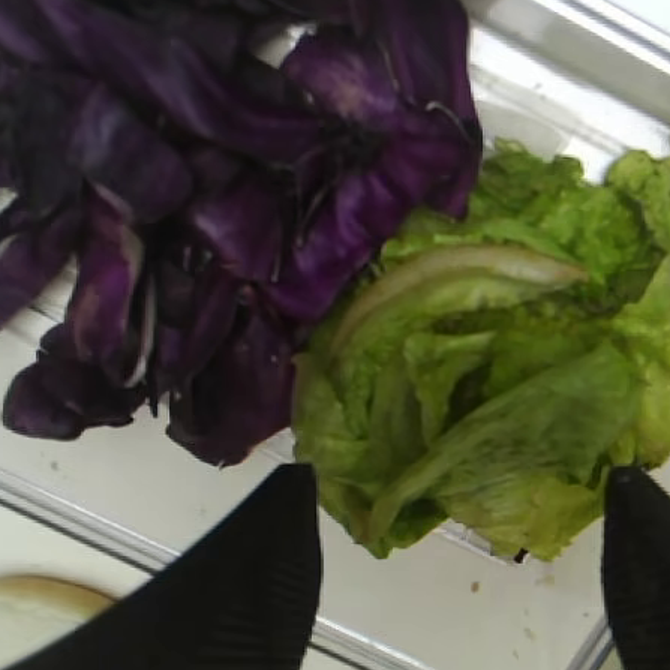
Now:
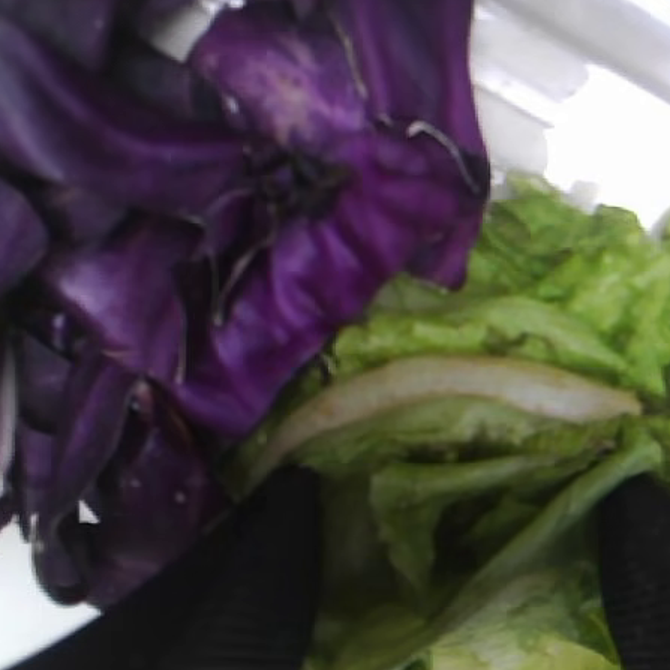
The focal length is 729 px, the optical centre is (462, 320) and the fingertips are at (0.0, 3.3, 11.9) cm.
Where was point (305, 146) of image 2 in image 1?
[358, 122]
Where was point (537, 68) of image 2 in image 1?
[514, 70]
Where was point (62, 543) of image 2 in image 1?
[193, 396]
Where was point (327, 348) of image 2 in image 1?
[373, 258]
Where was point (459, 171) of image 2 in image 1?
[460, 133]
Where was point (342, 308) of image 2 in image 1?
[383, 231]
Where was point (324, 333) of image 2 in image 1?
[371, 249]
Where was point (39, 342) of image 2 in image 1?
[173, 266]
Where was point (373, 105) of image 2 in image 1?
[403, 93]
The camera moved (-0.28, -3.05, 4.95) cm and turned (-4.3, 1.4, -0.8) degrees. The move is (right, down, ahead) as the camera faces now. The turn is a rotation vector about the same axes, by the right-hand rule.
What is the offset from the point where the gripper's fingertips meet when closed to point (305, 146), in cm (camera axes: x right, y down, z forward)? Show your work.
Match in image 1: (358, 122)
Lens distortion: small
With the camera's turn undone = (358, 122) rotated by (4.3, -1.4, 0.8) degrees = (340, 59)
Parallax in y = 59 - 146 = -87 px
Pixels from centre = 59 - 320 = -261 px
Depth = (focal length · move down - pixels from centre · move ahead) / parallax = (729 · (-3.05) - (-261) · 4.95) / (-87) = (-2223.45 - (-1291.95)) / (-87) = -931.5 / (-87) = 10.7 cm
Right of the camera = (x - centre x) · depth / focal length = (305 - 462) · 10.7 / 729 = -2.3 cm
Down from the camera = (y - centre y) · depth / focal length = (146 - 320) · 10.7 / 729 = -2.6 cm
Offset = (right, down, depth) - fingertips = (-2.3, -2.6, 10.7) - (0.0, 3.3, 11.9) = (-2.3, -5.9, -1.2) cm
Between the fingers? no
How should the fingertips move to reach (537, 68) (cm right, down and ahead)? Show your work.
Match in image 1: (514, 70)
Lens distortion: small
With the camera's turn undone = (514, 70) rotated by (4.3, -1.4, 0.8) degrees = (501, 8)
Parallax in y = 8 - 68 = -60 px
Pixels from centre = 8 - 320 = -312 px
Depth = (focal length · move down - pixels from centre · move ahead) / parallax = (729 · (-3.05) - (-312) · 4.95) / (-60) = (-2223.45 - (-1544.4)) / (-60) = -679.05 / (-60) = 11.3 cm
Right of the camera = (x - centre x) · depth / focal length = (537 - 462) · 11.3 / 729 = 1.2 cm
Down from the camera = (y - centre y) · depth / focal length = (68 - 320) · 11.3 / 729 = -3.9 cm
Offset = (right, down, depth) - fingertips = (1.2, -3.9, 11.3) - (0.0, 3.3, 11.9) = (1.2, -7.2, -0.6) cm
Between the fingers? no
